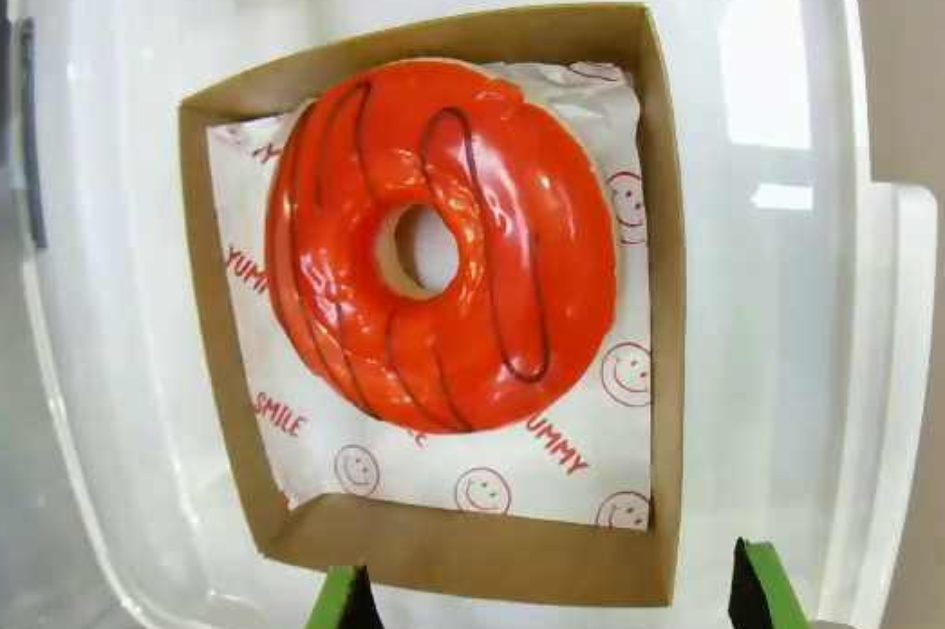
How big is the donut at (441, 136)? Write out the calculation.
Physical size ≈ 8.8 cm
Edges: (440, 60), (440, 432)
Size in the image = 432 - 60 = 372 px
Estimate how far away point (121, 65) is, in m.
0.201
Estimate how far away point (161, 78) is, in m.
0.196
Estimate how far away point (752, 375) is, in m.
0.163
